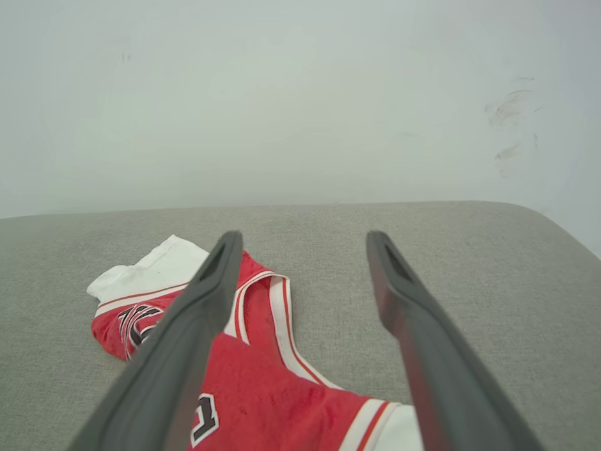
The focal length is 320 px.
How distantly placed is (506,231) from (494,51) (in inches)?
13.72

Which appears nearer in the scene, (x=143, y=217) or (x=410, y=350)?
(x=410, y=350)

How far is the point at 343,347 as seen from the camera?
0.282 metres

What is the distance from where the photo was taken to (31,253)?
1.477 ft

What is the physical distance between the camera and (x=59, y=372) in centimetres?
27.6

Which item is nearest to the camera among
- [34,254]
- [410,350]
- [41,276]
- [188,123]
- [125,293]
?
[410,350]

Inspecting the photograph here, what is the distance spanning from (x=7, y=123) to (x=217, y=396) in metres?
0.856

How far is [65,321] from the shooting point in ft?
1.065

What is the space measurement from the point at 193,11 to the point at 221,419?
2.087ft

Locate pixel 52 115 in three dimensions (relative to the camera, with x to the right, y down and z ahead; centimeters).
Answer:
(-54.9, -24.3, 66.4)

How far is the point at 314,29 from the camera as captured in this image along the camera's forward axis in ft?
1.805

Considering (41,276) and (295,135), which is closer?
(41,276)

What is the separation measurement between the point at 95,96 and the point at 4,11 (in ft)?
0.727

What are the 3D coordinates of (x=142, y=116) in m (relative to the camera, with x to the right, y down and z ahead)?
(-0.335, -0.233, 0.651)

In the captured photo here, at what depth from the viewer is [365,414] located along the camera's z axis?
208 mm

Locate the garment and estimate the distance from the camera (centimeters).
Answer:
(270,392), 20.9 centimeters

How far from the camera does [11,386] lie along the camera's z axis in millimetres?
268

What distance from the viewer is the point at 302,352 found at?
10.97 inches
